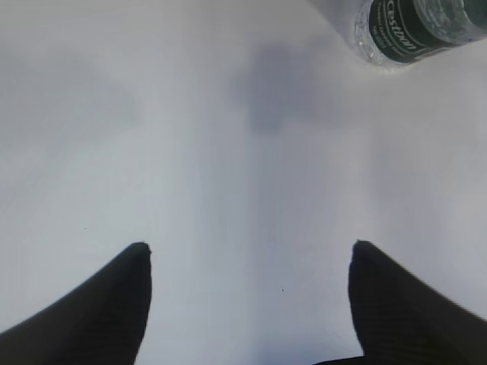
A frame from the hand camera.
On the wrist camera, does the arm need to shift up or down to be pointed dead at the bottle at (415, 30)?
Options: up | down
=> up
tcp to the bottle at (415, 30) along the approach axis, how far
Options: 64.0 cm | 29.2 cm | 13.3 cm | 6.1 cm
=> 13.3 cm
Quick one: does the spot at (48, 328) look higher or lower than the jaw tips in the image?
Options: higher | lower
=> lower
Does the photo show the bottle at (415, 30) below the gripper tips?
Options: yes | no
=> no
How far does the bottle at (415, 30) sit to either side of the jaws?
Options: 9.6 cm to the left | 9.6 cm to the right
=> 9.6 cm to the right
